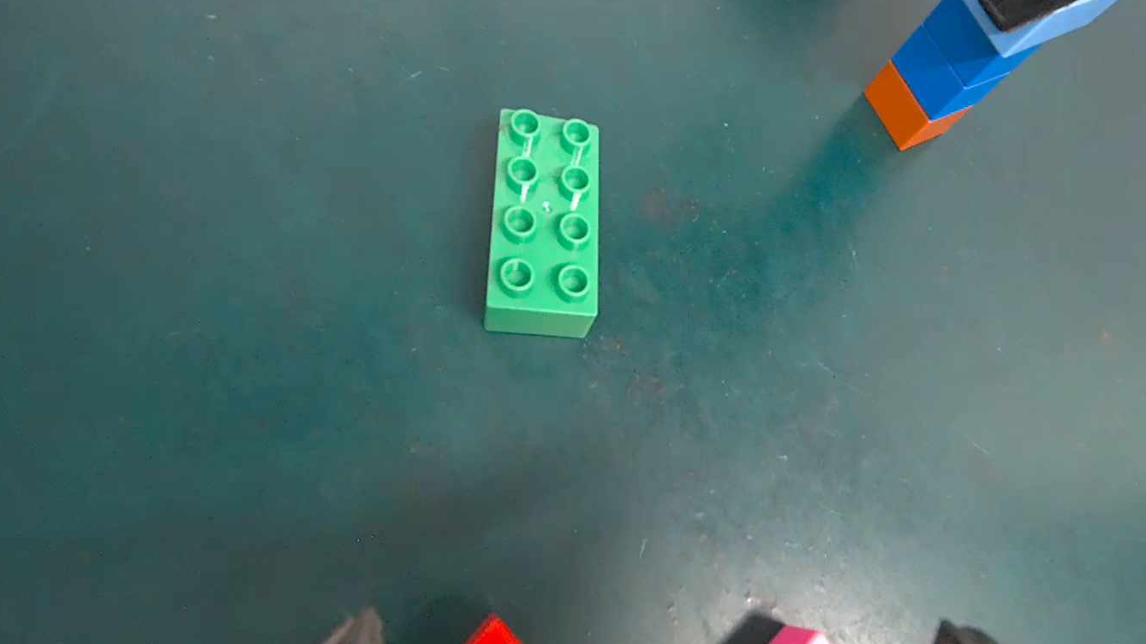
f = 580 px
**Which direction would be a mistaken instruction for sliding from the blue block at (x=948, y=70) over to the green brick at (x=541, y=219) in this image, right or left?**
right

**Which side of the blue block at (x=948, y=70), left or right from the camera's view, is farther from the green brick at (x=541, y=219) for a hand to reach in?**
right

